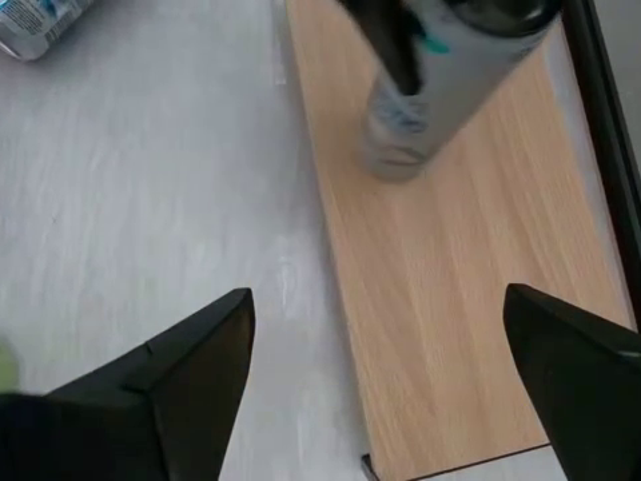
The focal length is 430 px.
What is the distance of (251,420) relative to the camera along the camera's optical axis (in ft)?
1.004

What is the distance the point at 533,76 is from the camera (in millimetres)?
339

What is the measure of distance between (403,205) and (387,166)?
3.5 cm

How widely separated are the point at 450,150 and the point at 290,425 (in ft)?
0.750

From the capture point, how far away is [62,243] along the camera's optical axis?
0.322 metres

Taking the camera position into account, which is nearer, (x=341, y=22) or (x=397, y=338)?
(x=397, y=338)

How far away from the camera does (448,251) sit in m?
0.299

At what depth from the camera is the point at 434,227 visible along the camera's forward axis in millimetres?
302

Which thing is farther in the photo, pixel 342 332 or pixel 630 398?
pixel 342 332

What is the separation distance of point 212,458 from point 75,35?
1.272ft

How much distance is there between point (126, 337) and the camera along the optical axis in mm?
311

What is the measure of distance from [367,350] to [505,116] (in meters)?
0.205

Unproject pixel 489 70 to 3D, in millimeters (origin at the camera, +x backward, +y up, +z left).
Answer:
(-170, 68, -67)

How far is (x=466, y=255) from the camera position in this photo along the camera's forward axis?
11.78 inches

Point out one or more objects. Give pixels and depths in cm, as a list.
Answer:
- board (473, 294): 29.3 cm

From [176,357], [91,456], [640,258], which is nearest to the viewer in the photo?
[91,456]

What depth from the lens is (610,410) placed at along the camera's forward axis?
7.1cm

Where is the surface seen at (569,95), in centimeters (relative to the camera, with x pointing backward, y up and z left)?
(-38.9, 13.3, -22.9)
